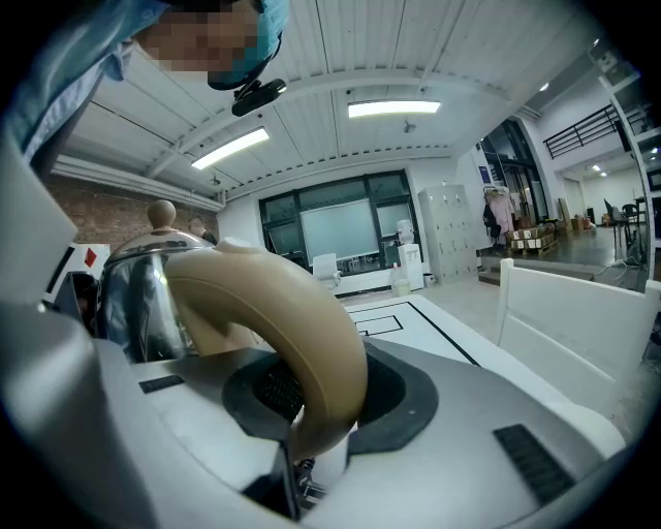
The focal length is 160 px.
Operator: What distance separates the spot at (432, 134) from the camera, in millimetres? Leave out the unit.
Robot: 2239
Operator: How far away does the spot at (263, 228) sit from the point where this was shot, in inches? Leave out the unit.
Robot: 139.7
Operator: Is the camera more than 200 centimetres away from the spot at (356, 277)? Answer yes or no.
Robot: yes
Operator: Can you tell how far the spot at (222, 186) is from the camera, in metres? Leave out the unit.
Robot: 2.913
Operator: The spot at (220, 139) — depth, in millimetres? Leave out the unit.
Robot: 1656
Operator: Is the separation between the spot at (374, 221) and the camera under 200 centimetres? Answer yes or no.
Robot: no
